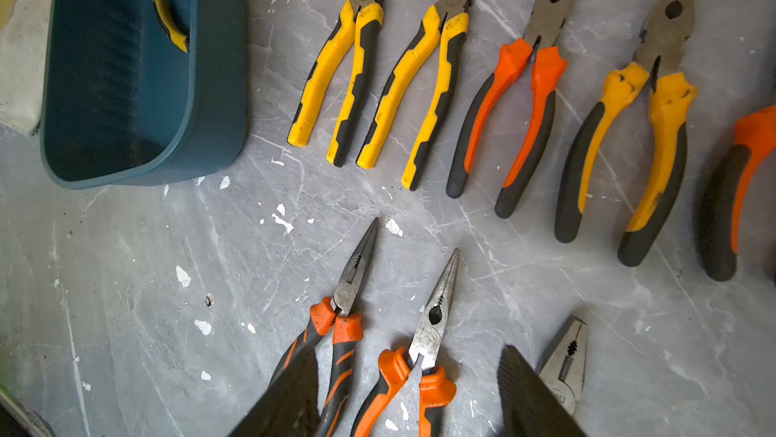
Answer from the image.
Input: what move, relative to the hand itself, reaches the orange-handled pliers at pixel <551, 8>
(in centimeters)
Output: Shift 10 cm right, 10 cm up and 17 cm forward.
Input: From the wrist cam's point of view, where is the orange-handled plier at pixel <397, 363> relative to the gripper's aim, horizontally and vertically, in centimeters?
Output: I'd say 0 cm left and 9 cm down.
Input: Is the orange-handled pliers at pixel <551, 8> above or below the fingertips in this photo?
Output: In the photo, the orange-handled pliers at pixel <551, 8> is above the fingertips.
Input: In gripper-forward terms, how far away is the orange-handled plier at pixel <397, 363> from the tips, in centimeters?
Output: 7 cm or so.
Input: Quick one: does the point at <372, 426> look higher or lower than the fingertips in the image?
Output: The point at <372, 426> is lower in the image.
